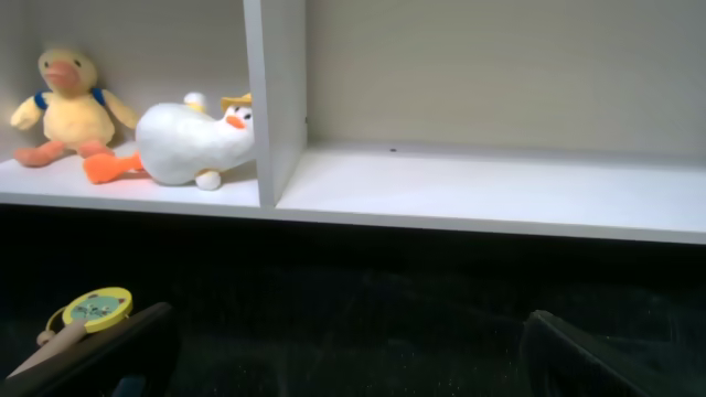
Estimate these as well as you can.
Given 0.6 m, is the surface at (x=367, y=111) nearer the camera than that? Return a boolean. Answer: true
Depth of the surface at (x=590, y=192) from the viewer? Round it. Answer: 0.35 m
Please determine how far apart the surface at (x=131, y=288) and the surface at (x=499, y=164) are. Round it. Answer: 0.40 m
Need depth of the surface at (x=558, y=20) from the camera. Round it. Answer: 0.38 m
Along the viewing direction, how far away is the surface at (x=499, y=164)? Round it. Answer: 0.40 m
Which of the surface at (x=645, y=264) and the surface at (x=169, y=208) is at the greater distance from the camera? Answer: the surface at (x=645, y=264)
